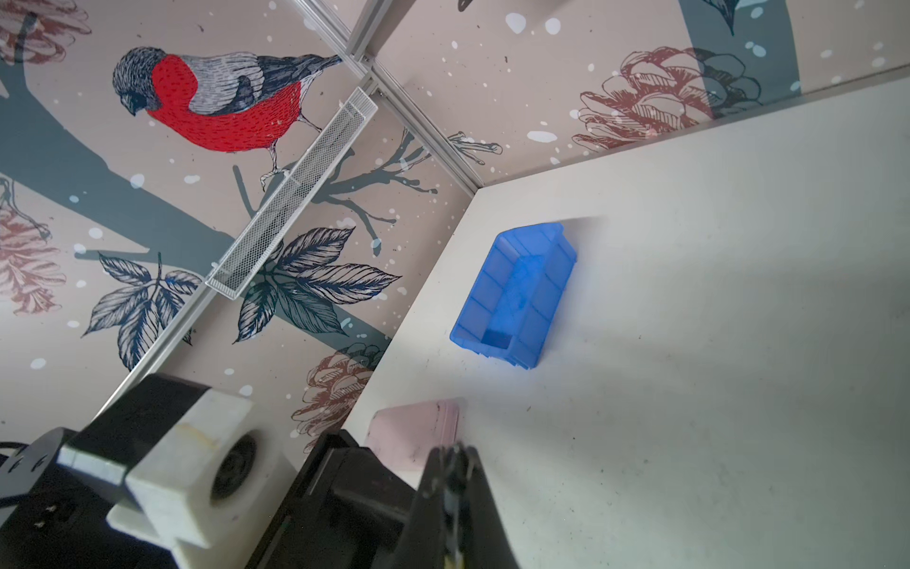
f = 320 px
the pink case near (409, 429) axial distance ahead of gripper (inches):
11
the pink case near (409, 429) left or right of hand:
left
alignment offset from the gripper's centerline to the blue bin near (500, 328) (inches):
3 to the right / 8 down
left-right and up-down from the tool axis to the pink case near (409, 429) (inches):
3 to the left / 13 down
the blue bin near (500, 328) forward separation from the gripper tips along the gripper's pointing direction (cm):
36
